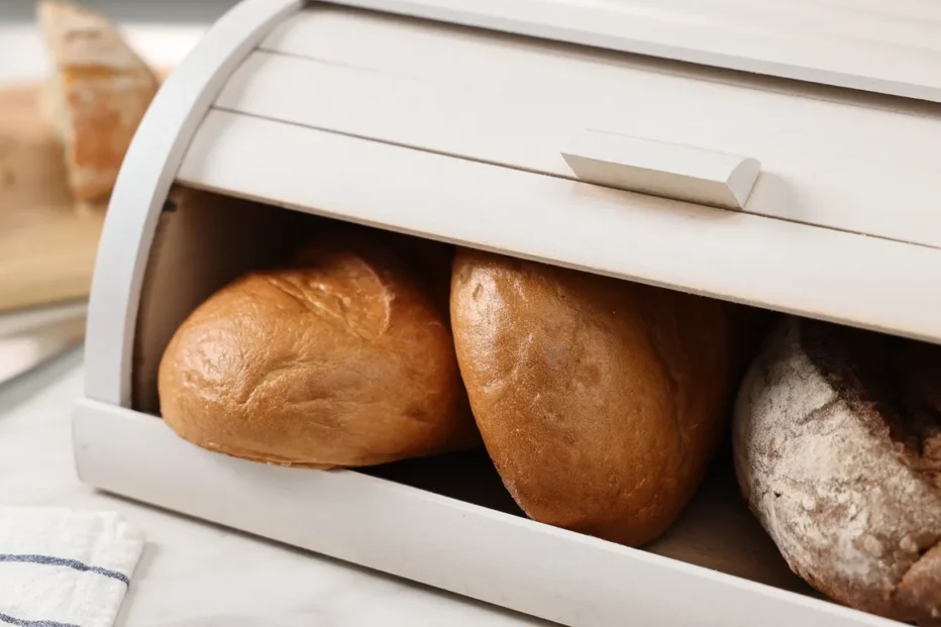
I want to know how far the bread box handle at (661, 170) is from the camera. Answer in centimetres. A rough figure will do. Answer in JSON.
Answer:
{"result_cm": 69}
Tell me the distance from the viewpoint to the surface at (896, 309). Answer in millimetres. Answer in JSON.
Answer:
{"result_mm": 662}
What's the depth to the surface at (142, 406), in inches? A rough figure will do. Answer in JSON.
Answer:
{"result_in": 32}
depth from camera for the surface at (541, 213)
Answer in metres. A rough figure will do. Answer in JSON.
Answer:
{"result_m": 0.71}
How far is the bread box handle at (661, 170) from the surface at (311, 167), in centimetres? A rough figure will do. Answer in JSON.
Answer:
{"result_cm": 14}
